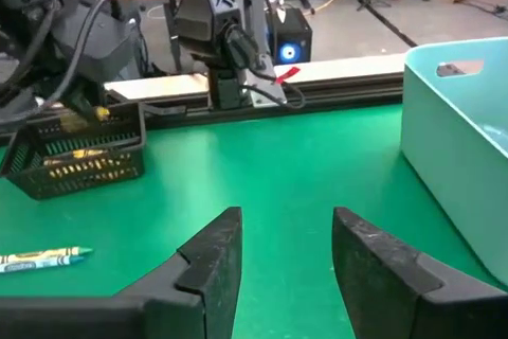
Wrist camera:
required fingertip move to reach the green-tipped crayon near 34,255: 231 mm to the left; 141 mm down; 184 mm forward
